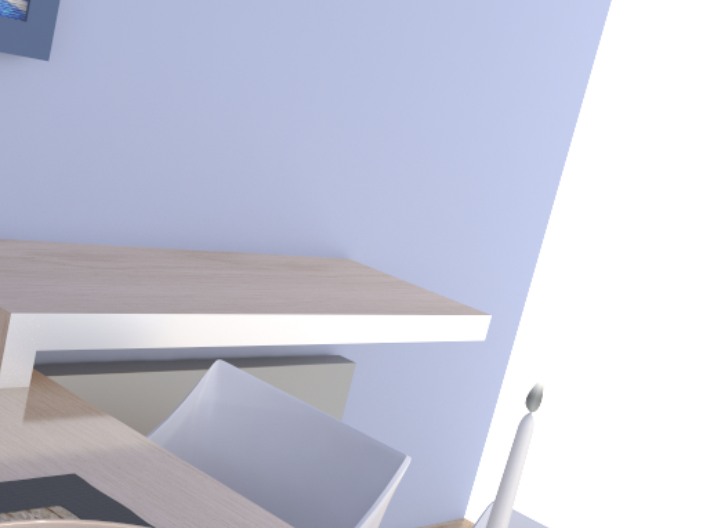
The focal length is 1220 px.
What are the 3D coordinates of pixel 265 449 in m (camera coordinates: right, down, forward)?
(-0.14, 0.31, 2.03)

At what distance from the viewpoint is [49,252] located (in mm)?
2339

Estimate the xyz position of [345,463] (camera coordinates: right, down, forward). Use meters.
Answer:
(-0.01, 0.32, 1.93)

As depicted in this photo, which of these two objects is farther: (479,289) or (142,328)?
(479,289)

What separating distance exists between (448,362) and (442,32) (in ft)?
3.25

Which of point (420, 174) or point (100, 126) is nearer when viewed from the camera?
point (100, 126)

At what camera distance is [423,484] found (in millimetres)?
3699

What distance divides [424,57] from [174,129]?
80 cm

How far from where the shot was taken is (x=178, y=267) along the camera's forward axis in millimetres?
2498

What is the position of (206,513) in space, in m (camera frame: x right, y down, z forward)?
(-0.19, 0.33, 1.59)

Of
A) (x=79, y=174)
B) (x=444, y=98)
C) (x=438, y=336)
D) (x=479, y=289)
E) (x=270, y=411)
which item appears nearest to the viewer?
(x=270, y=411)

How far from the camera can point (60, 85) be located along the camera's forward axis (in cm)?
235

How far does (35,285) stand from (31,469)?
53 cm

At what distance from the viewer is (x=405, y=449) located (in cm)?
357

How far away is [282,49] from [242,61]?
0.12 metres

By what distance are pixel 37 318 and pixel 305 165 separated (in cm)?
113

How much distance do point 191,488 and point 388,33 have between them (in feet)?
5.29

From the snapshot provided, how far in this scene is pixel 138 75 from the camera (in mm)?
2482

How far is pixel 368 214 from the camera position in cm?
313

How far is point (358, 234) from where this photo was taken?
3.13m

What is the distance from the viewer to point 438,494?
12.4 ft

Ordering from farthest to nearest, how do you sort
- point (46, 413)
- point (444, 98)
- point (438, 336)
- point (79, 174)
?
point (444, 98)
point (438, 336)
point (79, 174)
point (46, 413)
